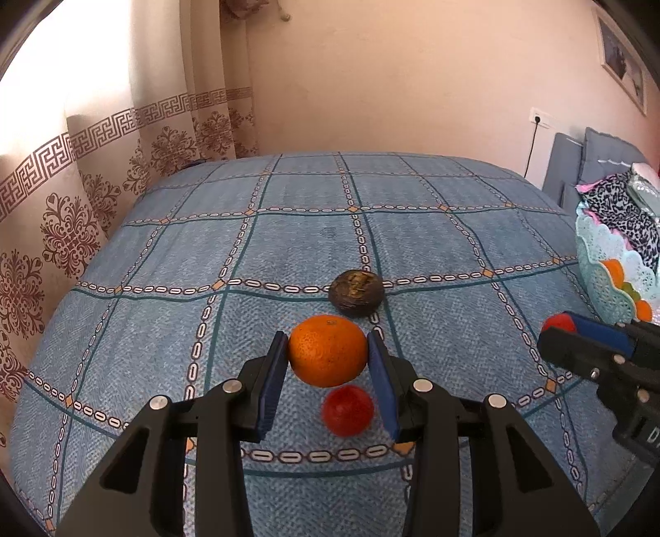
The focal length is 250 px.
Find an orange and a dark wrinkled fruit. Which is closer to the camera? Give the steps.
Orange: at (328, 353), depth ≈ 10.6 cm
Dark wrinkled fruit: at (356, 293), depth ≈ 17.7 cm
Compare the depths: 10.6 < 17.7
Closer to the camera: orange
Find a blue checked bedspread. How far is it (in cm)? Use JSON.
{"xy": [227, 254], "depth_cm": 23.5}
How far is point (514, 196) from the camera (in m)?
0.340
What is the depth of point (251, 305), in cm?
18.8
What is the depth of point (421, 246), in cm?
25.0
